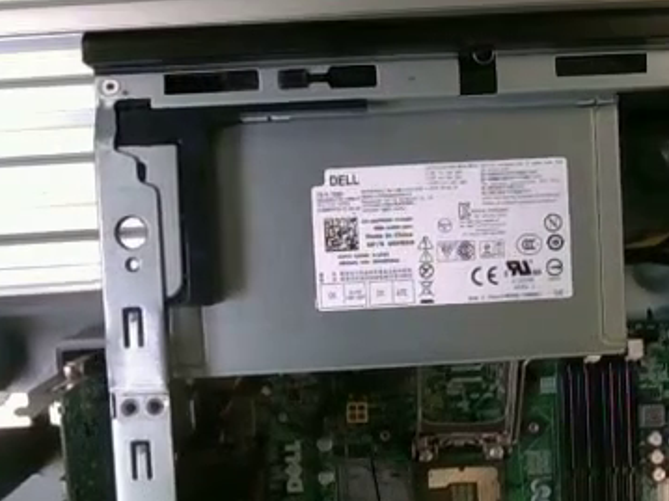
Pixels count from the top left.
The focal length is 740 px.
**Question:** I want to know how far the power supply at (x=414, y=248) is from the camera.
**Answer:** Approximately 22.3 centimetres.

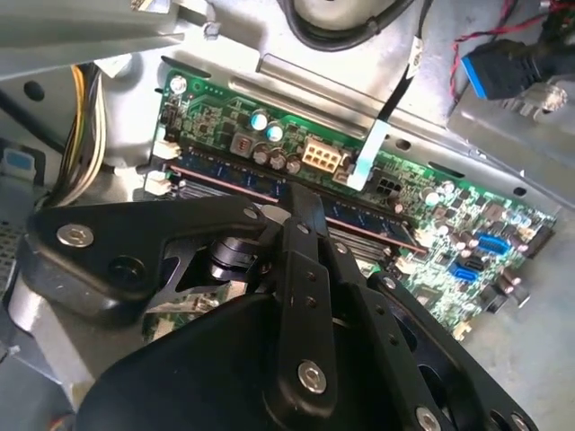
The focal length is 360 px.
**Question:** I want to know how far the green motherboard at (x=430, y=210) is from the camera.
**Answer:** Approximately 21.2 centimetres.

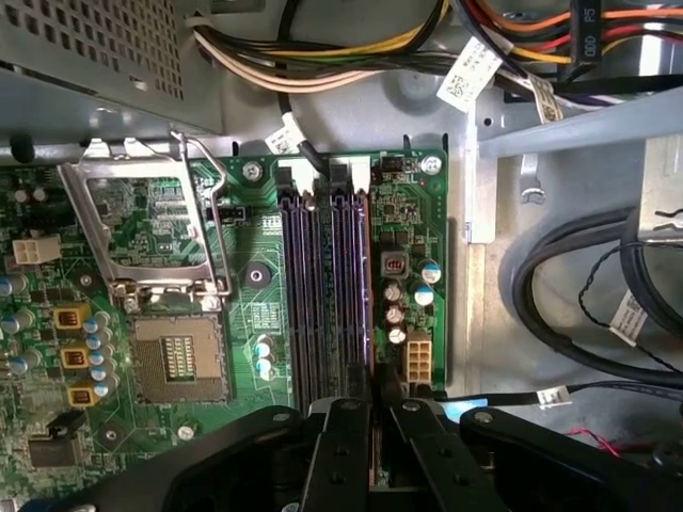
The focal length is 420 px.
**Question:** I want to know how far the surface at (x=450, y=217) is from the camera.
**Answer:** Approximately 18.1 centimetres.

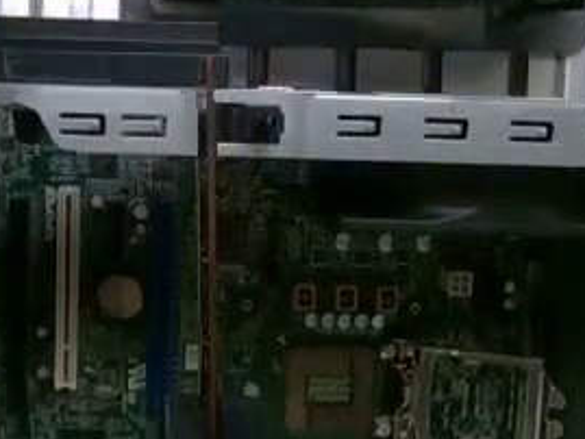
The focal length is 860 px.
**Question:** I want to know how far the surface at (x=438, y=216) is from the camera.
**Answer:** Approximately 24.3 centimetres.

